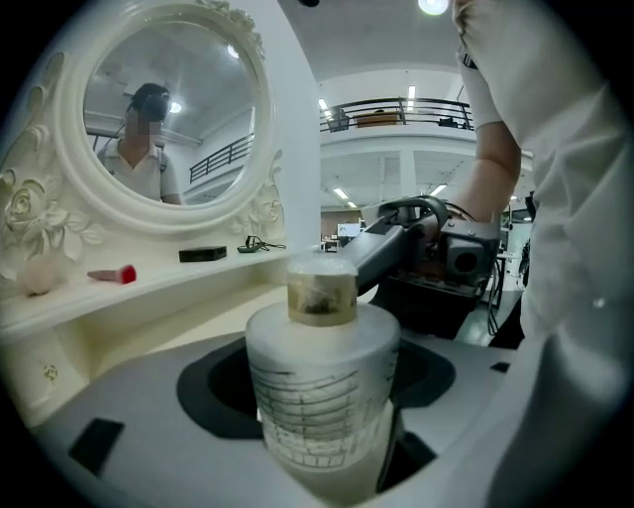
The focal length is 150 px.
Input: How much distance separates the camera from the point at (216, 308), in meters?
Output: 0.227 m.
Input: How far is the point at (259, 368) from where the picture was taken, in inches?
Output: 2.5 in.
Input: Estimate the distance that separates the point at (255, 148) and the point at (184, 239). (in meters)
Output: 0.342 m.
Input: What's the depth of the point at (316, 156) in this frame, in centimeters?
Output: 84.4 cm.
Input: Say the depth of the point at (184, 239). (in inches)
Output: 8.4 in.
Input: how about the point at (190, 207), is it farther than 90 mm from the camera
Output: Yes.
